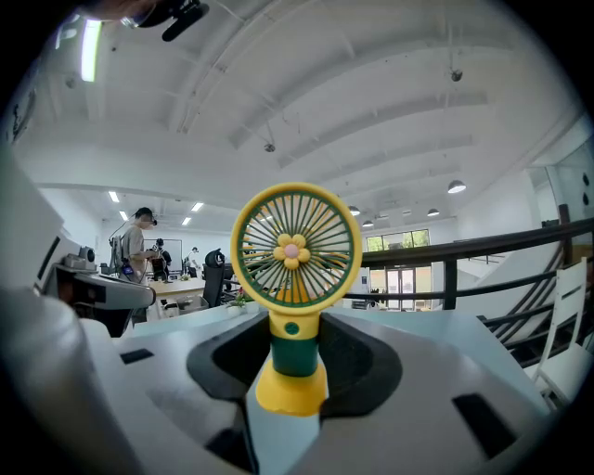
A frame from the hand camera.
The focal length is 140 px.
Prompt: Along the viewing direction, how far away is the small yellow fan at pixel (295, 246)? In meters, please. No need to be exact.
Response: 0.08 meters

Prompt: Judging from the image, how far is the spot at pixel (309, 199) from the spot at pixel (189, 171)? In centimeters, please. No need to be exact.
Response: 283 centimeters

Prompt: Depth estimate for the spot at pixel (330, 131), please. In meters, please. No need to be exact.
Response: 2.45 meters

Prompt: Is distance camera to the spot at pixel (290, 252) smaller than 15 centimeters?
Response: yes

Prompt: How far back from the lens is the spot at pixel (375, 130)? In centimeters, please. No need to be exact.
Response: 227 centimeters

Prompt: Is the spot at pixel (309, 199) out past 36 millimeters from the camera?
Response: yes

